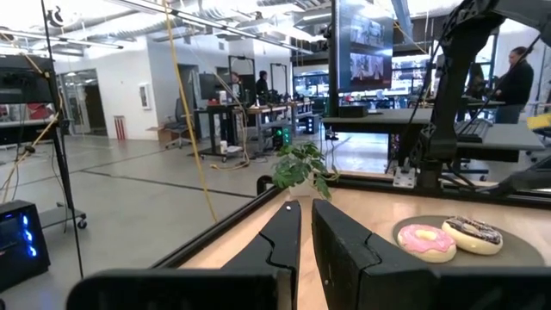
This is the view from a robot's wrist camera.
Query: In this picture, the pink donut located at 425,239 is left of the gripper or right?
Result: right
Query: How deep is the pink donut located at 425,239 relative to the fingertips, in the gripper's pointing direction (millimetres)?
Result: 260 mm
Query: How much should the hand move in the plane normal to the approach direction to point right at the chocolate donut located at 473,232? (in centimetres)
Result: 29.0 cm right, then 19.9 cm down
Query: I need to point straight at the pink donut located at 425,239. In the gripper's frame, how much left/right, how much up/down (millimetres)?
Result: 216 mm right, then 207 mm down
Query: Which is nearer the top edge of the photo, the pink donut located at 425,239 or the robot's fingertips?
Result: the robot's fingertips
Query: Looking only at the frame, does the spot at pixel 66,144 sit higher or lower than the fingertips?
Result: higher
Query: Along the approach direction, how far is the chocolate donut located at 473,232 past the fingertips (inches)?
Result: 10.4 in
